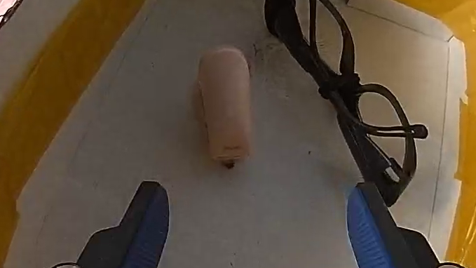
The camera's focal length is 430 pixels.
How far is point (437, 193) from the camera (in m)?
0.25
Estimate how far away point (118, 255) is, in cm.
8.3
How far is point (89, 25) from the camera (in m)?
0.20
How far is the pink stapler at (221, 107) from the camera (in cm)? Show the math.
Real size ≈ 3.0 cm
Edges: (196, 108), (251, 106)
Size in pixels = √((251 − 196)² + (108 − 106)²) = 55 px
Depth = focal length × real size ÷ size in pixels = 430 × 3.0 ÷ 55 = 23.5 cm
